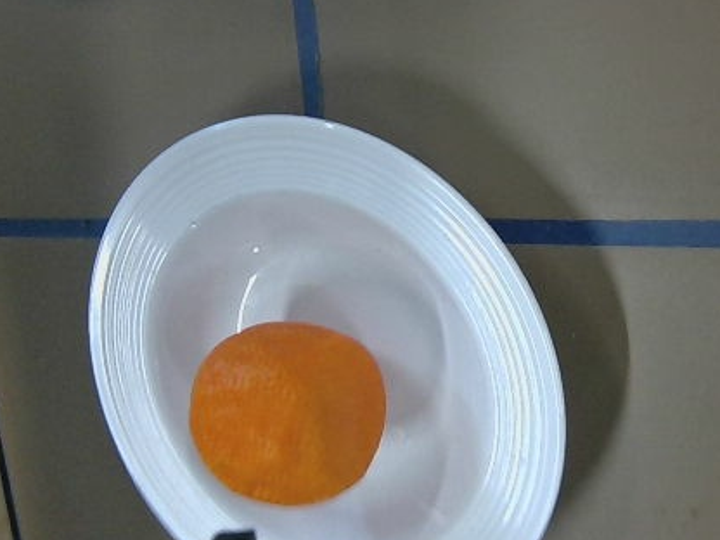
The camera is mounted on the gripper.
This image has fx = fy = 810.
### Width across the orange, please. Report lengths in centimetres.
Approximately 7.6 cm

### Measure the straight-line distance from the orange at (x=288, y=402) to the white round plate at (x=269, y=218). Report lengths in centimetres.
Approximately 8.0 cm

### From where this photo was taken, how far away is the white round plate? Report lengths in centimetres.
Approximately 33.5 cm

